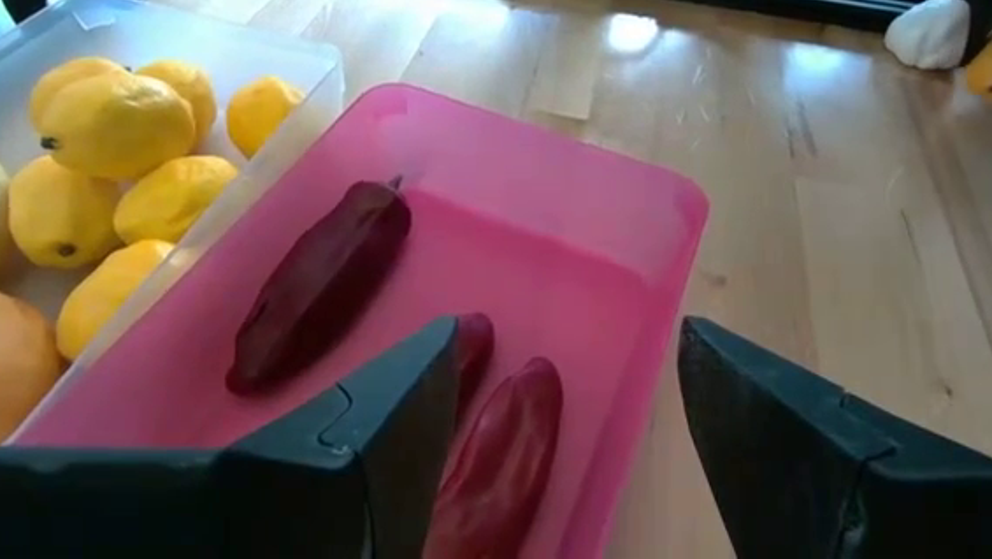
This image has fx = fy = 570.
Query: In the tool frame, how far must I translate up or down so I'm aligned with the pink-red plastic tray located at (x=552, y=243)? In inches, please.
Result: Down by 2.1 in
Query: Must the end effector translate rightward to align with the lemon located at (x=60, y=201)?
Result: No
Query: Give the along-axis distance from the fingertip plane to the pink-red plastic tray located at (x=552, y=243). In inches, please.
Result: 8.3 in
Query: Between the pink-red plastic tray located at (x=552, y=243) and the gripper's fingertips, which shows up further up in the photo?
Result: The pink-red plastic tray located at (x=552, y=243)
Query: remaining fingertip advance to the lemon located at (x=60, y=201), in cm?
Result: 16.7 cm
